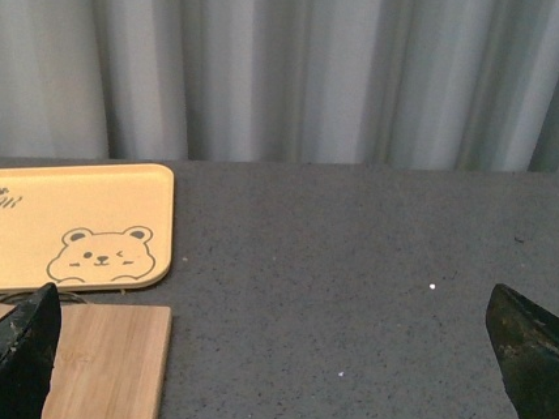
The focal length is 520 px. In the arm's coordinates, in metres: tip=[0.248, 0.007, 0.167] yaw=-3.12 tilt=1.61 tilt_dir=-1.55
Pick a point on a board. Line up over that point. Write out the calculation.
Board: at (77, 385)
Spot straight below the gripper: below the image
Offset right in the image ≈ -0.117 m
Offset up in the image ≈ 0.180 m
Image right, in the arm's axes = (cos(yaw), sin(yaw)) = (cos(-3.12), sin(-3.12)) = (-1.000, -0.022)
Image up, in the arm's axes = (-sin(yaw), cos(yaw)) = (0.022, -1.000)
Move = offset right × image right + offset up × image up = -0.117 × (-1.000, -0.022) + 0.180 × (0.022, -1.000) = (0.121, -0.177) m
New position = tip + move = (0.248, 0.007) + (0.121, -0.177) = (0.369, -0.170) m
Length of the move = √(0.121² + (-0.177)²) = 0.214 m
Lined up already (within 0.02 m)? 0.214 ≥ 0.02, so no
